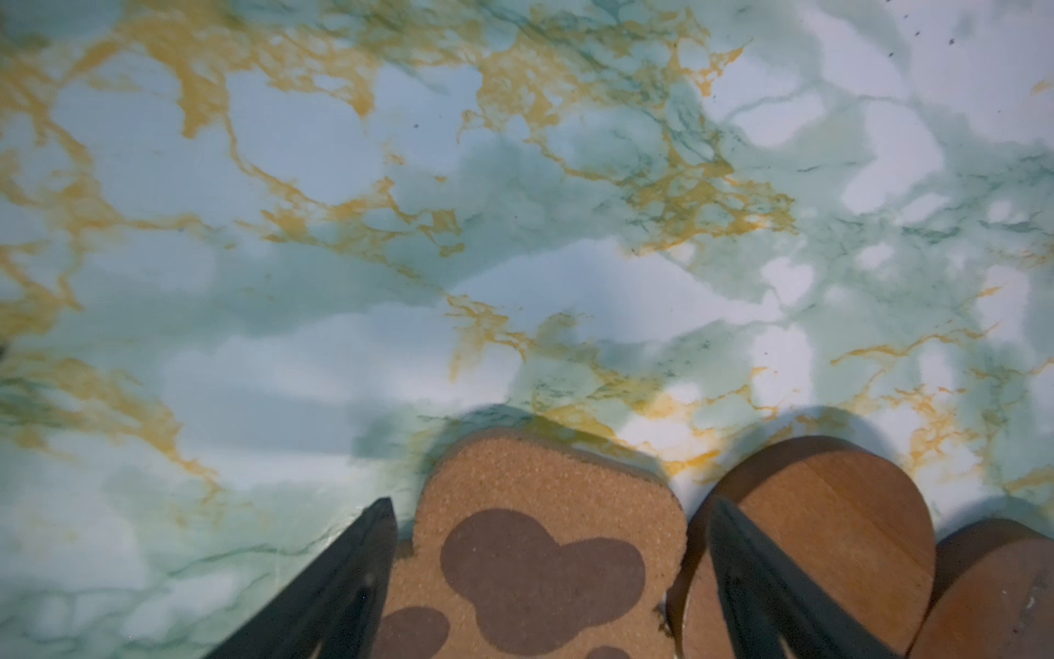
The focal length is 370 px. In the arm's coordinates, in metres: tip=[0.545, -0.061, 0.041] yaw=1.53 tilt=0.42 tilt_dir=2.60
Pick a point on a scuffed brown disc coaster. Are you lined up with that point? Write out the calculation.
Scuffed brown disc coaster: pixel (832, 500)
Where the gripper would land: (533, 478)
Gap right in the image ≈ 0.105 m
Gap up in the image ≈ -0.018 m
Image right, in the arm's axes = (cos(yaw), sin(yaw)) = (cos(1.53), sin(1.53)) = (0.041, 0.999)
Image up, in the arm's axes = (-sin(yaw), cos(yaw)) = (-0.999, 0.041)
Move = gap right × image right + gap up × image up = 0.105 × (0.041, 0.999) + (-0.018) × (-0.999, 0.041) = (0.022, 0.104) m
Target = tip + move = (0.545, -0.061) + (0.022, 0.104) = (0.567, 0.043) m
Distance to move = √(0.022² + 0.104²) = 0.106 m
Lined up (within 0.02 m)? 0.106 ≥ 0.02, so no
